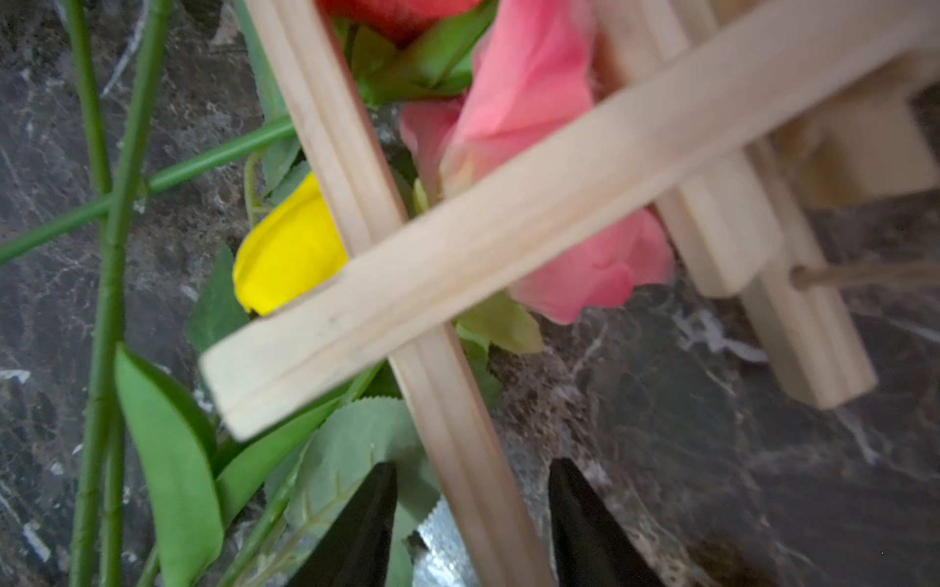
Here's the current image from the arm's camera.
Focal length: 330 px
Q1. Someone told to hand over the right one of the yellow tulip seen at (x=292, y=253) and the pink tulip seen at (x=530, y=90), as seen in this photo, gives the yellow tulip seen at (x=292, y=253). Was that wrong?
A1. Yes.

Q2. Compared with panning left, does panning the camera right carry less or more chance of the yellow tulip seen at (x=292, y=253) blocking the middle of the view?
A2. Less.

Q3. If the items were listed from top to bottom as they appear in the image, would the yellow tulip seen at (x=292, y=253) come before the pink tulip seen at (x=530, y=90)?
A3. No.

